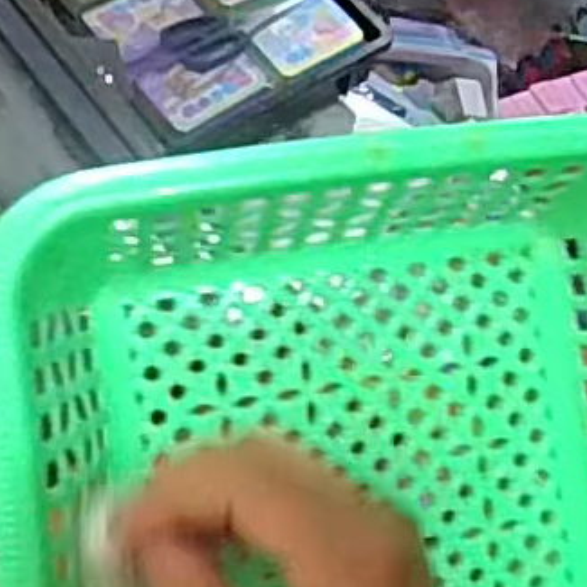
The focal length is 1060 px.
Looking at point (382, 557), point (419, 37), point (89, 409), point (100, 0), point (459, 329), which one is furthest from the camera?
point (419, 37)

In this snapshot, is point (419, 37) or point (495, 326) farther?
point (419, 37)

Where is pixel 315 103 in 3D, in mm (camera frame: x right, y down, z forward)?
(22, -198, 1102)

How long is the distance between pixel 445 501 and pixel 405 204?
109 millimetres

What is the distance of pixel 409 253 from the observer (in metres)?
0.388

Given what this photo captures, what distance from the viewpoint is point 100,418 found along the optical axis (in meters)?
0.363

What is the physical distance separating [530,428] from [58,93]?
1.744ft

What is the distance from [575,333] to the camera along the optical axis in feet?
1.297

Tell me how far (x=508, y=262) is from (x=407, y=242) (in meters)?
0.041

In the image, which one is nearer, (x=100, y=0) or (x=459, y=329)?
(x=459, y=329)

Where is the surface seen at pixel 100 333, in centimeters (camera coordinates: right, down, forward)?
(-6.4, 1.3, 36.7)

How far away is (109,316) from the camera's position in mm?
370

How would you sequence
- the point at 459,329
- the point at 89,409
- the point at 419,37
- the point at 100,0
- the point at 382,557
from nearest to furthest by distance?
1. the point at 382,557
2. the point at 89,409
3. the point at 459,329
4. the point at 100,0
5. the point at 419,37

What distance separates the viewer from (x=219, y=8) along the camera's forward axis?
110.5cm

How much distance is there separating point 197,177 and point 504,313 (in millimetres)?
149

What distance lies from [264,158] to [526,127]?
0.083m

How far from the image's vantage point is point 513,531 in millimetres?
400

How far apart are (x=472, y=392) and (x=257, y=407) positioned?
7.9cm

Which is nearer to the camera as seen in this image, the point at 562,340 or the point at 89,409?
the point at 89,409

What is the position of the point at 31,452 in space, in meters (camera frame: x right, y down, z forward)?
(-0.070, 0.042, 0.301)

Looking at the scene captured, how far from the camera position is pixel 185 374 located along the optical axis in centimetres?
37.7

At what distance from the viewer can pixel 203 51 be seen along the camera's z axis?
106.8 cm

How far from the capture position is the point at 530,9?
1490 millimetres
